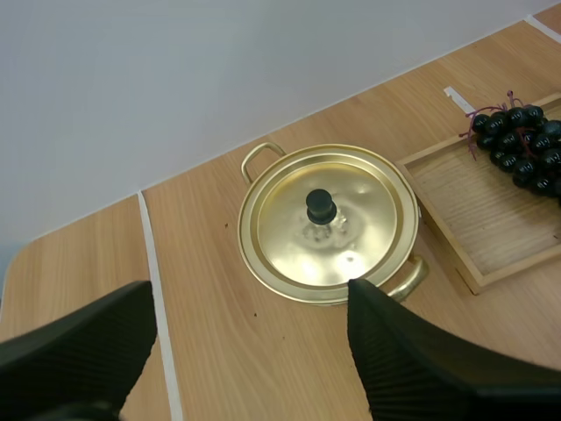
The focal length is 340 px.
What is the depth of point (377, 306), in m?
0.091
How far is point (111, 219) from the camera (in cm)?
48.1
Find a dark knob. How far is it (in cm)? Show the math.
Position in the image: (322, 210)
Endpoints: (321, 189), (321, 224)
Span in the image = 224 − 189 = 35 px
Physical span ≈ 3.2 cm
Distance = focal length × physical span ÷ span in the image = 340 × 3.2 ÷ 35 = 31.1 cm
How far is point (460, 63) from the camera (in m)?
0.473
